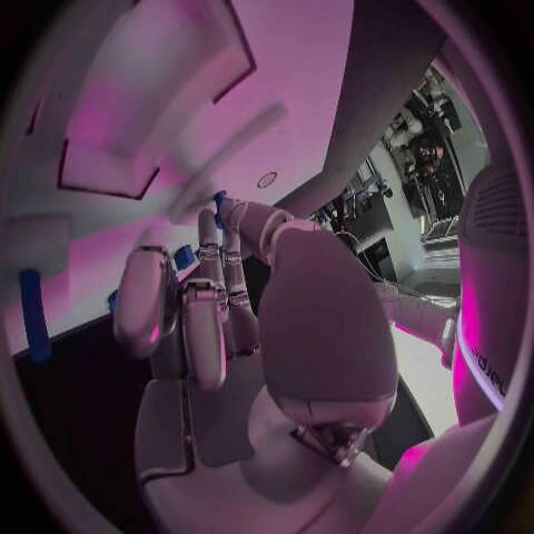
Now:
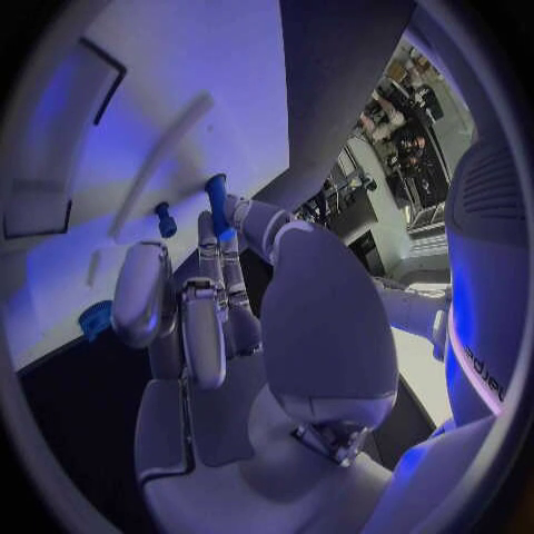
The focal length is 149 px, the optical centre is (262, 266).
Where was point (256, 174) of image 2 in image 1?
[297, 175]
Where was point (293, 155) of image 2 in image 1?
[327, 160]
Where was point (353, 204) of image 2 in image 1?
[369, 209]
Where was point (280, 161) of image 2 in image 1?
[317, 166]
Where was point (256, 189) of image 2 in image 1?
[291, 189]
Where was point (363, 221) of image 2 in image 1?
[378, 228]
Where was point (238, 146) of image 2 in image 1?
[292, 150]
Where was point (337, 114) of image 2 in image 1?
[368, 128]
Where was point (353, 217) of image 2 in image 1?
[368, 223]
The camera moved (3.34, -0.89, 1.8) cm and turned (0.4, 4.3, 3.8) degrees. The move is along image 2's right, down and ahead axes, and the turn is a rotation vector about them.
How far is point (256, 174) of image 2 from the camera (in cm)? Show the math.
Same point in image 1: (297, 175)
Lens distortion: too large to triangulate
Depth by eye ≈ 16.8 cm
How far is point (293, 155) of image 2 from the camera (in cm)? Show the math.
Same point in image 1: (327, 160)
Lens distortion: too large to triangulate
Depth by eye ≈ 18.9 cm
